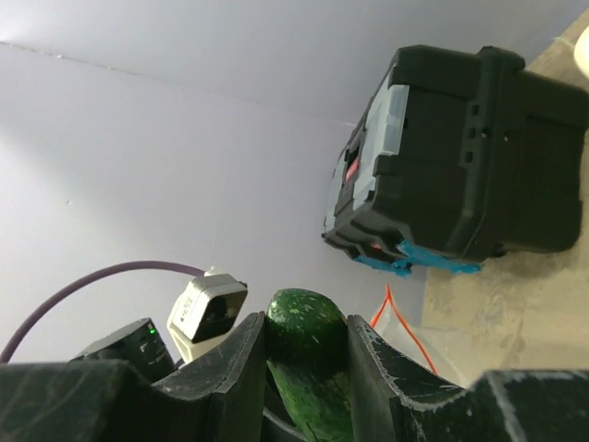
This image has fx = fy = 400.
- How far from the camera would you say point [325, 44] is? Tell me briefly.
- Roughly 63.5 cm.
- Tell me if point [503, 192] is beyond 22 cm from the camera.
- Yes
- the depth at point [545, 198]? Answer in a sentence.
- Its depth is about 37.0 cm.
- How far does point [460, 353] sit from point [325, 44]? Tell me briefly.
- roughly 51.0 cm
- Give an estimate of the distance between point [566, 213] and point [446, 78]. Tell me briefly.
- Roughly 17.4 cm in a straight line.
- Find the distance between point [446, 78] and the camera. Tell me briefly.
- Looks like 38.1 cm.
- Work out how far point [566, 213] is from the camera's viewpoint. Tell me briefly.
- 37.2 cm, roughly.
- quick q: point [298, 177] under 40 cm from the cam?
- No
